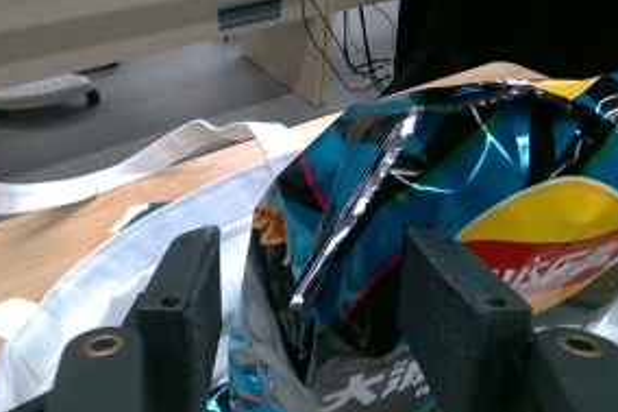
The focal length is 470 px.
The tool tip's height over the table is 16 cm.
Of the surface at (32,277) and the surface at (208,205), the surface at (32,277) is lower.
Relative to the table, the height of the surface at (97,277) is 6 cm.
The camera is 24 cm above the table.
